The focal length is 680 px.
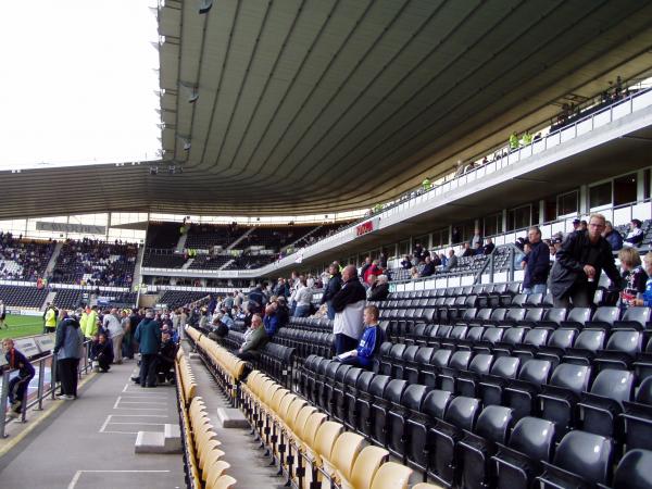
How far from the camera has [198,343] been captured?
20.0m

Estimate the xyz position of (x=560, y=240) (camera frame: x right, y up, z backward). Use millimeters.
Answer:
(4484, 73, -12977)

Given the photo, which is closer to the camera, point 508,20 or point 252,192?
point 508,20

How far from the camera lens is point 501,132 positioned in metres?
31.2

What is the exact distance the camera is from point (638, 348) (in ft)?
17.5

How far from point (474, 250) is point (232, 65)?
39.0 ft

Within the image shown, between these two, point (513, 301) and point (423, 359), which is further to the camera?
point (513, 301)

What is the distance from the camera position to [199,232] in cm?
6812

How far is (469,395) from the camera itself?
541 cm

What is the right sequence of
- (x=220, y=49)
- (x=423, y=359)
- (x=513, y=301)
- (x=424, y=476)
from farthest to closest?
(x=220, y=49) > (x=513, y=301) > (x=423, y=359) > (x=424, y=476)

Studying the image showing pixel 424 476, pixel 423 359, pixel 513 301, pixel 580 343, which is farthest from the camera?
pixel 513 301

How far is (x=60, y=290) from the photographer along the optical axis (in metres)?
56.4

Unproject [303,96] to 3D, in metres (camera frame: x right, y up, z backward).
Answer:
(-0.93, 6.20, -28.33)

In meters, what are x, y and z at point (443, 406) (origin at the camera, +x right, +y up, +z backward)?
(0.86, -1.18, -4.93)

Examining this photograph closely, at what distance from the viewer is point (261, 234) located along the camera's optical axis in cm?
6656

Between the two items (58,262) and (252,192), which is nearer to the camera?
(252,192)

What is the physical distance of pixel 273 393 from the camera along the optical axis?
22.7 ft

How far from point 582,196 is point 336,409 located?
51.3ft

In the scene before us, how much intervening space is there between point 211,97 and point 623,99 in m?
18.2

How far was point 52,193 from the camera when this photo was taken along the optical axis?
5050 centimetres

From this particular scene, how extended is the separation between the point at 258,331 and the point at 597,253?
635cm

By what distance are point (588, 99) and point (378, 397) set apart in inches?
933

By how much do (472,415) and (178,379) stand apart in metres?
8.22
